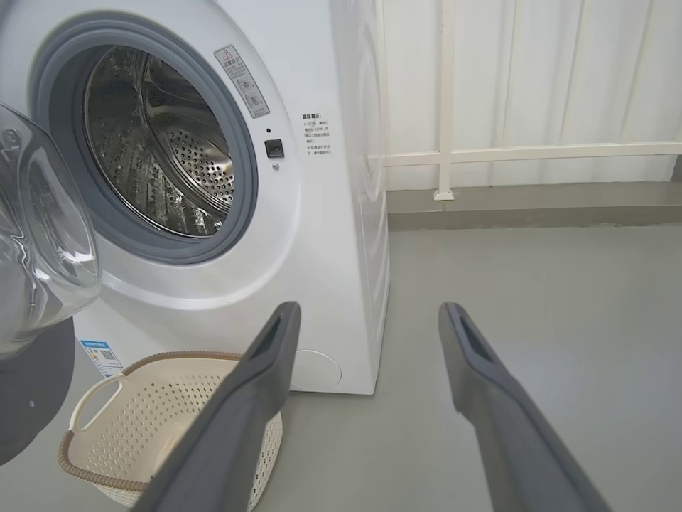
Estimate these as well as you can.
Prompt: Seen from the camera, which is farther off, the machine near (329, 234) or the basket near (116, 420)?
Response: the basket

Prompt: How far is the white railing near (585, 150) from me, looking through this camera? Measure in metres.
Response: 1.006 m

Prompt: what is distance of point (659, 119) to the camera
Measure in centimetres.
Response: 96.1 cm

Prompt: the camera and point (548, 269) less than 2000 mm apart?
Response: yes

